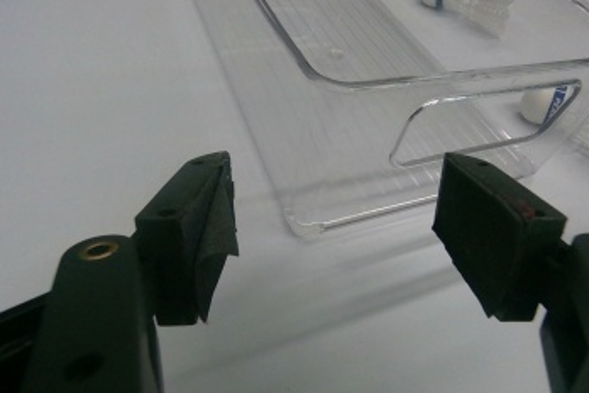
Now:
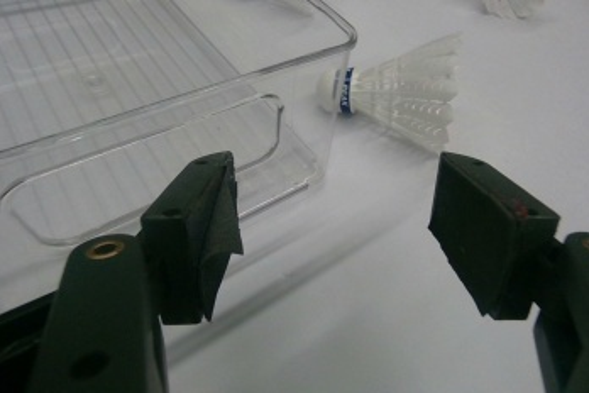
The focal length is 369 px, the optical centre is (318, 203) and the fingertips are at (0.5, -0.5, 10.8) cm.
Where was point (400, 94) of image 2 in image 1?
out of view
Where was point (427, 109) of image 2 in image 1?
out of view
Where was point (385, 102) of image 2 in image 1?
out of view
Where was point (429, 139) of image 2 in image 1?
out of view
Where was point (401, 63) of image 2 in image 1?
out of view
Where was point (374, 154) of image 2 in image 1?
[572, 165]
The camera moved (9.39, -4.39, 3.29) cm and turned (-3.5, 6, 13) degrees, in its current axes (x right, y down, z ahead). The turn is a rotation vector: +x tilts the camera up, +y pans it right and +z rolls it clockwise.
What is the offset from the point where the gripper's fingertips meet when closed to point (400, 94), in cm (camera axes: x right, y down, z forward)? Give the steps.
In image 1: out of view, so can't triangulate
Depth by eye: about 19.1 cm
Right of the camera = (x - centre x) * depth / focal length = (400 - 318) * 19.1 / 369 = 4.2 cm
Down from the camera = (y - centre y) * depth / focal length = (94 - 203) * 19.1 / 369 = -5.6 cm
From the fingertips = (right, down, depth) - fingertips = (4.2, -5.6, 19.1) - (0.5, -0.5, 10.8) = (3.7, -5.1, 8.3) cm
Between the fingers? no
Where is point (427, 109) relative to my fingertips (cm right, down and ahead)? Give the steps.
In image 1: out of view, so can't triangulate
Depth by eye: about 18.4 cm
Right of the camera = (x - centre x) * depth / focal length = (427 - 318) * 18.4 / 369 = 5.4 cm
Down from the camera = (y - centre y) * depth / focal length = (109 - 203) * 18.4 / 369 = -4.7 cm
From the fingertips = (right, down, depth) - fingertips = (5.4, -4.7, 18.4) - (0.5, -0.5, 10.8) = (4.9, -4.2, 7.6) cm
Between the fingers? no
